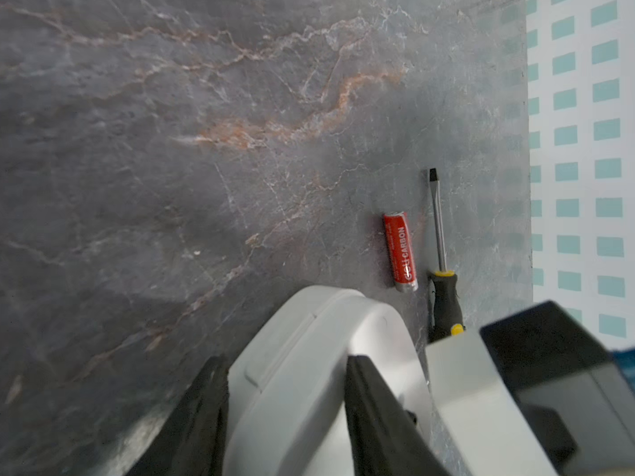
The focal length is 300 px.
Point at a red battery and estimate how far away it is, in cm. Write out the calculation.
Pixel: (399, 240)
Opposite edges: (393, 213), (408, 292)
Size in pixels = √((408 - 393)² + (292 - 213)²) = 80 px
True size ≈ 5.0 cm
Distance = focal length × true size / size in pixels = 300 × 5.0 / 80 = 18.8 cm
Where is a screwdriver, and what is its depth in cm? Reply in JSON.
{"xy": [446, 305], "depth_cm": 22.0}
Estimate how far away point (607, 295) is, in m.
0.484
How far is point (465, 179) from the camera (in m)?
0.288
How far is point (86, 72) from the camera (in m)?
0.084
